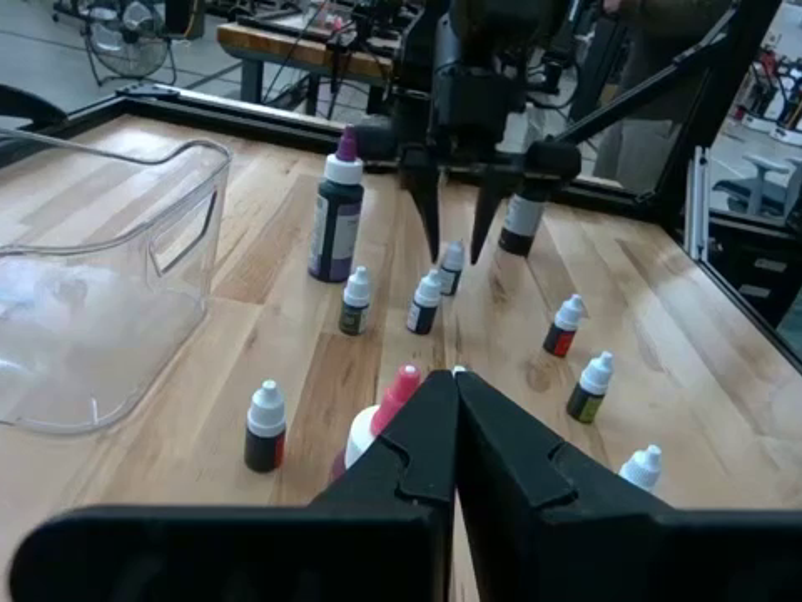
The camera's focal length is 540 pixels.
Q1. If a tape measure were stretched from the small bottle at pixel (587, 395) to the purple bottle at pixel (338, 203), which way would it unroll in the image, right or left?
A1. Left

Q2. Moving your eyes upward from the bottom of the picture, which do you hit first: the white cap at pixel (268, 402) or the purple bottle at pixel (338, 203)?
A2. The white cap

Q3. If the robot clears objects from right to left in the image, which does it pick first, the small bottle at pixel (587, 395) or the white cap at pixel (268, 402)?
A3. The small bottle

Q4. With y growing downward, would a filter keeping objects whose y is smaller than the y of the purple bottle at pixel (338, 203) keep the white cap at pixel (268, 402)?
A4. No

